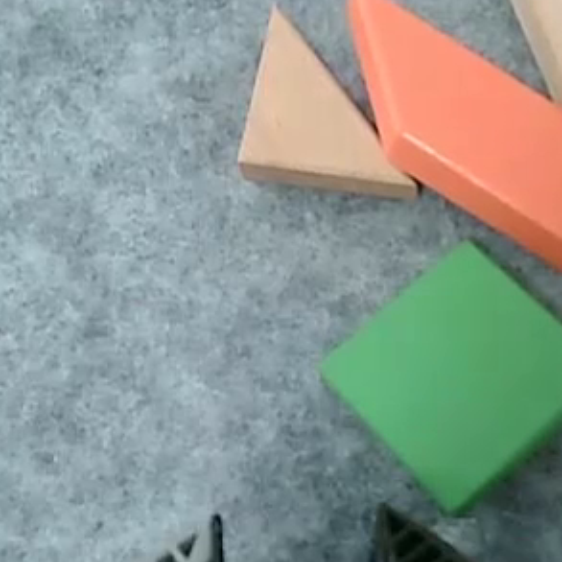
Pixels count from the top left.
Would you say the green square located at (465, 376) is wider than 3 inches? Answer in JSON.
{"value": false}
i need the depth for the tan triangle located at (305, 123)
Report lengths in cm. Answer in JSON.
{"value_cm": 15.5}
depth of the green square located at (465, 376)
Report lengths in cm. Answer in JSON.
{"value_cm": 13.6}
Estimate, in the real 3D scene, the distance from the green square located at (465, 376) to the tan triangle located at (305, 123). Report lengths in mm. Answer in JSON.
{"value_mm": 55}
